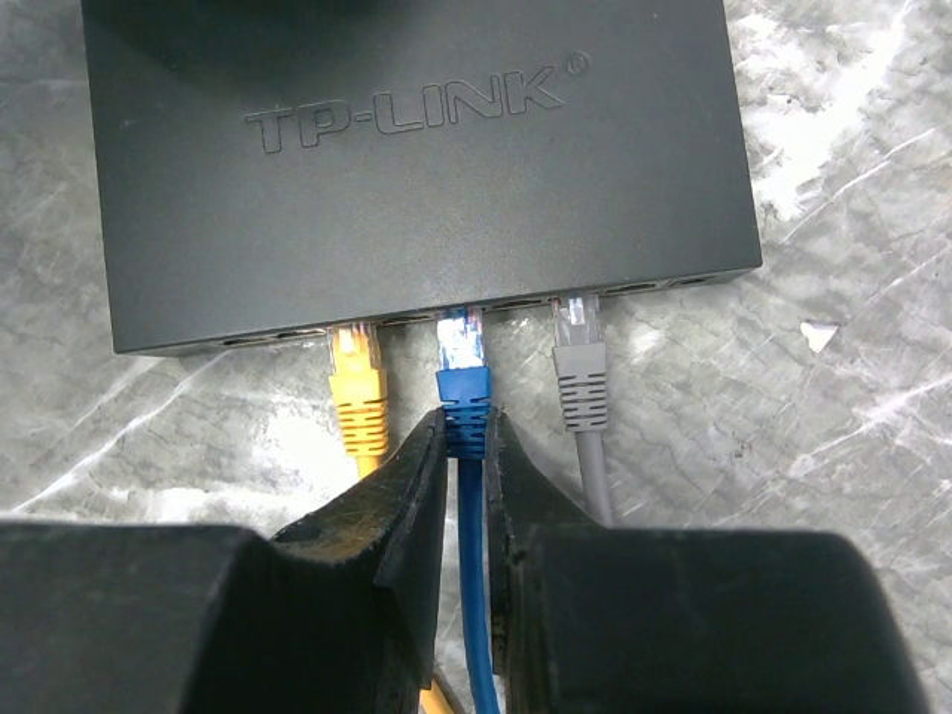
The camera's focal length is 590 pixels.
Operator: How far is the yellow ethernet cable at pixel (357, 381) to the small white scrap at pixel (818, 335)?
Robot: 12.3 centimetres
